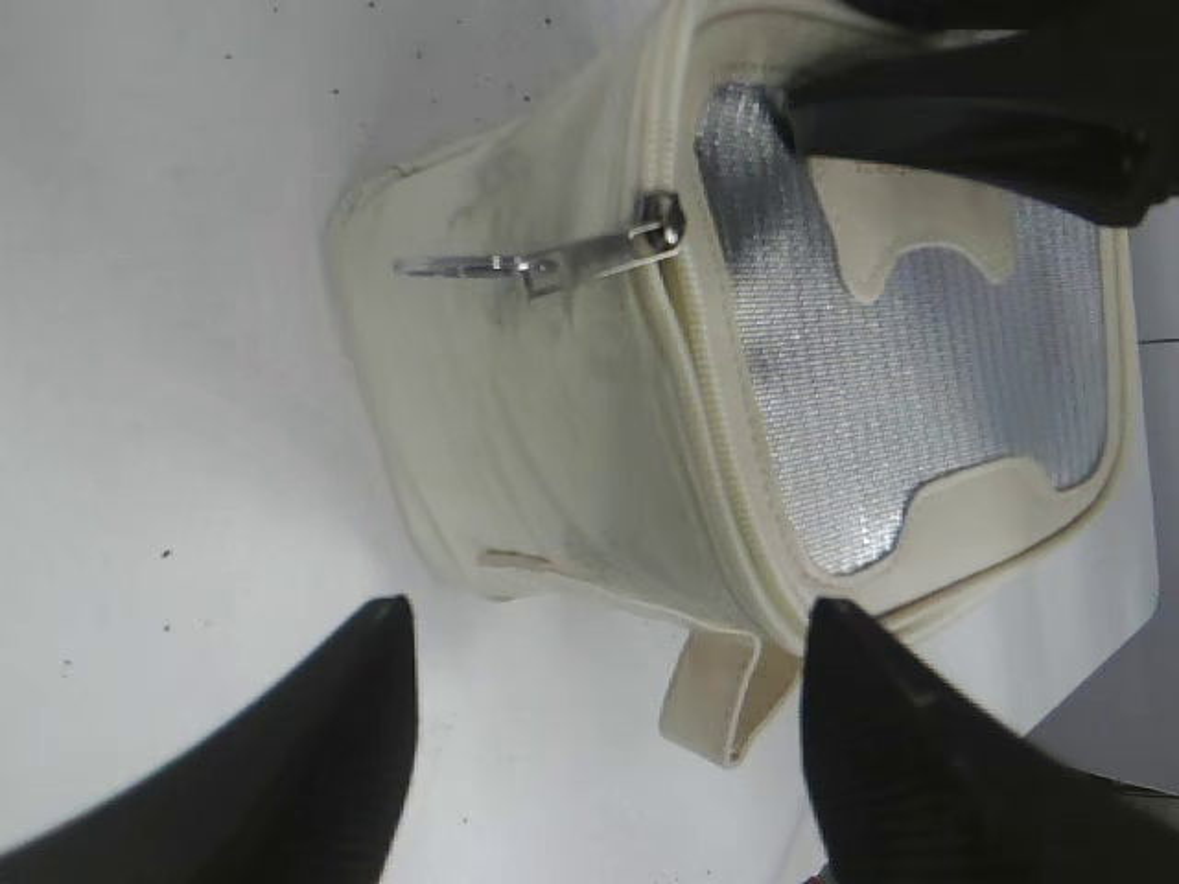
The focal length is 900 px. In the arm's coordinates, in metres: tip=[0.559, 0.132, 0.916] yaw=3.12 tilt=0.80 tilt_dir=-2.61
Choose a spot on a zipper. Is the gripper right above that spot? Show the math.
Zipper: at (549, 271)
Going straight down, the gripper lands at: (208, 555)
Offset right in the picture: about 0.022 m
Offset up in the picture: about 0.062 m
Picture right, in the arm's axes = (cos(yaw), sin(yaw)) = (cos(3.12), sin(3.12)) = (-1.000, 0.022)
Picture up, in the arm's axes = (-sin(yaw), cos(yaw)) = (-0.022, -1.000)
Move = offset right * picture right + offset up * picture up = 0.022 * (-1.000, 0.022) + 0.062 * (-0.022, -1.000) = (-0.023, -0.062) m
Goal = tip + move = (0.559, 0.132) + (-0.023, -0.062) = (0.536, 0.070) m
Distance to move = sqrt((-0.023)^2 + (-0.062)^2) = 0.066 m
Lined up (within 0.02 m)? 0.066 >= 0.02, so no
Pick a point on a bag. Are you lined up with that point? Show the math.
Bag: at (726, 382)
Going straight down, the gripper lands at: (208, 555)
Offset right in the picture: about 0.040 m
Offset up in the picture: about 0.042 m
Picture right, in the arm's axes = (cos(yaw), sin(yaw)) = (cos(3.12), sin(3.12)) = (-1.000, 0.022)
Picture up, in the arm's axes = (-sin(yaw), cos(yaw)) = (-0.022, -1.000)
Move = offset right * picture right + offset up * picture up = 0.040 * (-1.000, 0.022) + 0.042 * (-0.022, -1.000) = (-0.041, -0.041) m
Goal = tip + move = (0.559, 0.132) + (-0.041, -0.041) = (0.518, 0.091) m
Distance to move = sqrt((-0.041)^2 + (-0.041)^2) = 0.058 m
Lined up (within 0.02 m)? 0.058 >= 0.02, so no
